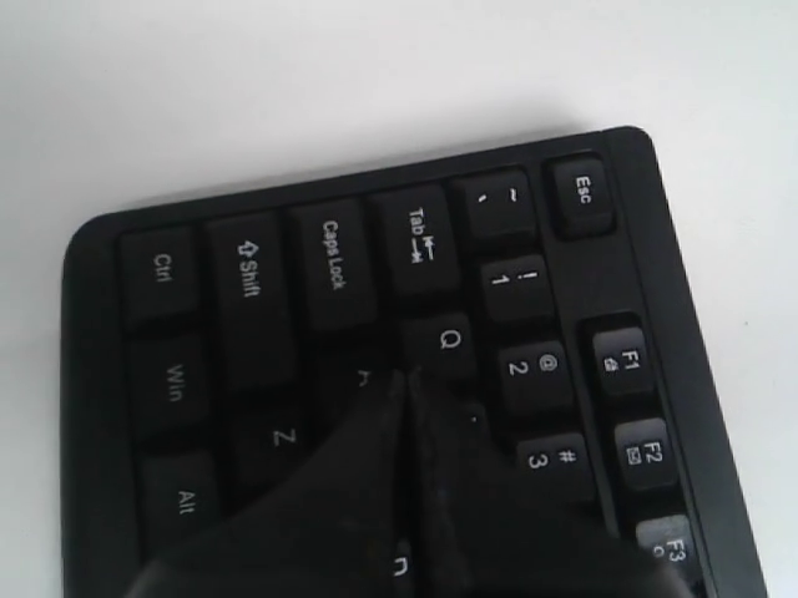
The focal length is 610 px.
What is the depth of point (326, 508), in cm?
6.7
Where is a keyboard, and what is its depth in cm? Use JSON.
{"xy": [516, 270], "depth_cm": 13.7}
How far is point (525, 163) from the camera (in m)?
0.14
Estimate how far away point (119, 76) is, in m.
0.17
